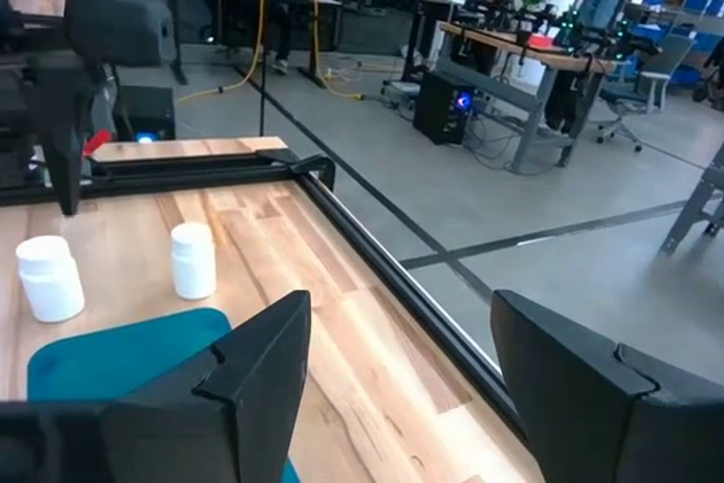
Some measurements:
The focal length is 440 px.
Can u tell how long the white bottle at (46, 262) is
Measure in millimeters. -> I'd put the white bottle at (46, 262) at 76mm.
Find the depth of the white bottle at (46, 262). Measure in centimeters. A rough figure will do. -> It's 36cm away.
